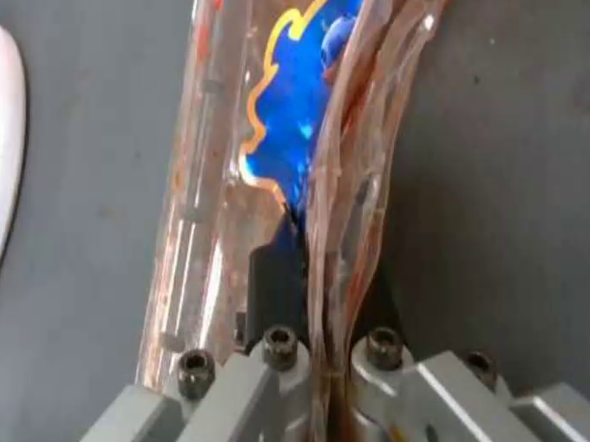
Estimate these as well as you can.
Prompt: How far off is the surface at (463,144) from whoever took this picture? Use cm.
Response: 12 centimeters

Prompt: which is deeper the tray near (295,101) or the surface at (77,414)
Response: The surface at (77,414)

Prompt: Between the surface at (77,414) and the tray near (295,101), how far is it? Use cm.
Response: 15 centimeters

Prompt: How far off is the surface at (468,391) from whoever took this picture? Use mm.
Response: 77 millimeters

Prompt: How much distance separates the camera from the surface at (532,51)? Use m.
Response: 0.12 meters

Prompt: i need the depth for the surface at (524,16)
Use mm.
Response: 118 millimeters

